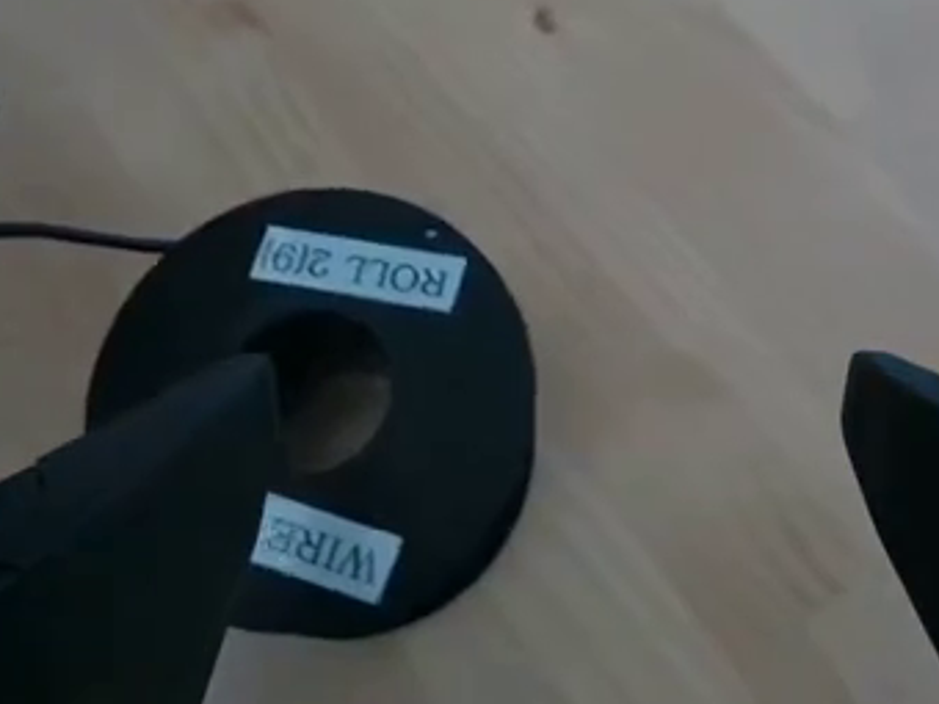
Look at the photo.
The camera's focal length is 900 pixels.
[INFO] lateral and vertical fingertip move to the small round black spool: 16 mm to the left and 20 mm down
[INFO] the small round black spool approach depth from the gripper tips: 8 mm
